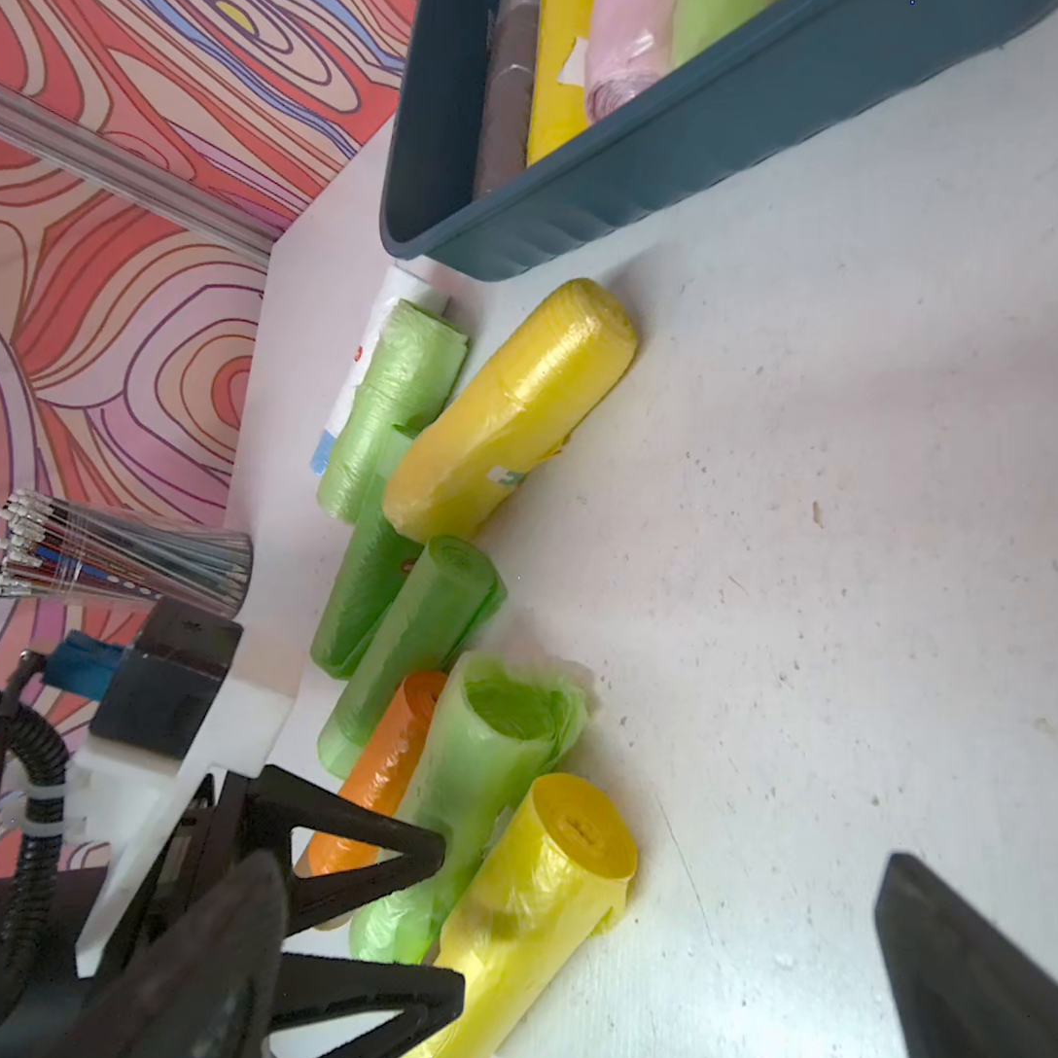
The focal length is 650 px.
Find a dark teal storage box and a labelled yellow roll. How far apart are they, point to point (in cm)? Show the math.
Dark teal storage box: at (917, 2), depth ≈ 18.9 cm
Labelled yellow roll: at (547, 894), depth ≈ 24.4 cm
Gap across the image ≈ 29.1 cm
Depth gap = 24.4 - 18.9 = 5.5 cm
Distance = √(gap across the image² + depth gap²) = √(29.1² + 5.5²) = 29.6 cm
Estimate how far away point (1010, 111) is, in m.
0.212
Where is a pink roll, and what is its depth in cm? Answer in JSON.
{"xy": [625, 26], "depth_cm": 28.4}
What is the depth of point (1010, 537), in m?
0.191
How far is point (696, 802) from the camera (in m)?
0.247
